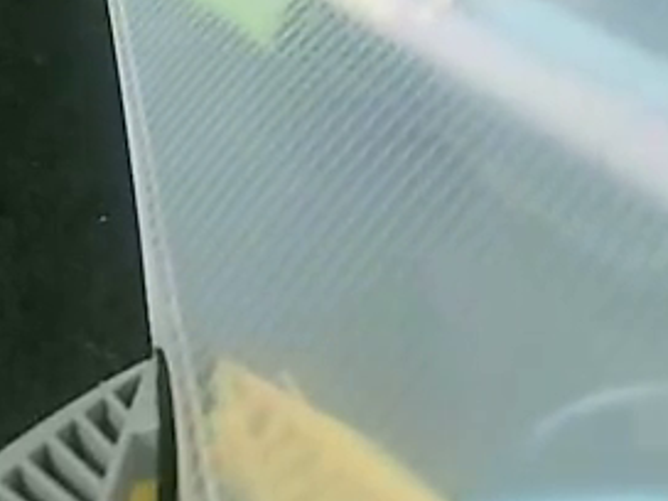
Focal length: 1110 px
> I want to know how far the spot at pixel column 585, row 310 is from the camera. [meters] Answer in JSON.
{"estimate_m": 0.18}
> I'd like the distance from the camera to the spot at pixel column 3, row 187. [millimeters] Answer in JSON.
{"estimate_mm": 299}
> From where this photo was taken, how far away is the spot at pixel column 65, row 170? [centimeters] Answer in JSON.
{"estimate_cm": 30}
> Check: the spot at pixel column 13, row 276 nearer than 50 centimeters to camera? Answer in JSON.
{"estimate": true}
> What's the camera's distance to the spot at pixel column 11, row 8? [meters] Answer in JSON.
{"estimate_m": 0.30}
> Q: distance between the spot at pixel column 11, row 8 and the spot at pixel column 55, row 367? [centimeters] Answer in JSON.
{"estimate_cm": 10}
